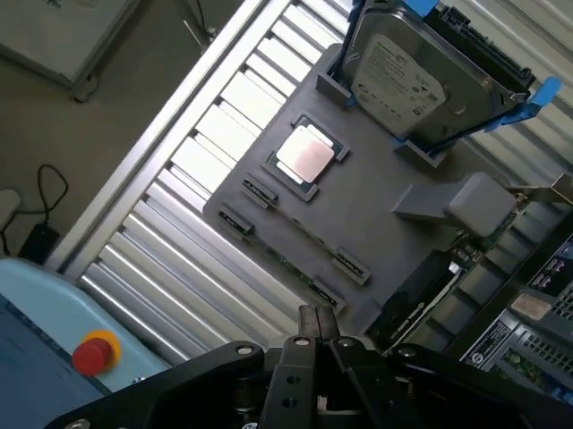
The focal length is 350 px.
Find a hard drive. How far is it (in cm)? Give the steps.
Pixel: (432, 80)
Opposite edges: (359, 17), (487, 123)
Apparent span = √((487 - 359)² + (123 - 17)²) = 166 px
True span ≈ 9.9 cm
Depth = focal length × true span / apparent span = 350 × 9.9 / 166 = 20.9 cm
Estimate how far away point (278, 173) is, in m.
0.323
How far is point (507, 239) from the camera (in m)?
0.337
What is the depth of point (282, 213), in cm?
33.3
